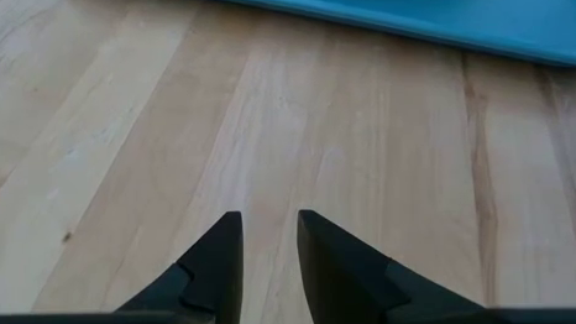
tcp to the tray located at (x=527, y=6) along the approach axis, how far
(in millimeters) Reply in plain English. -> Only counting the approach direction, the tray located at (x=527, y=6) is forward of the fingertip plane by 233 millimeters.
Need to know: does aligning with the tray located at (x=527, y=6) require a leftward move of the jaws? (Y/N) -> N
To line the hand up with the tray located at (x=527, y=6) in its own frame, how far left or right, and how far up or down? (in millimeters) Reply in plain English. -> The alignment correction needed for the tray located at (x=527, y=6) in the end effector's frame is 221 millimeters right and 58 millimeters up.
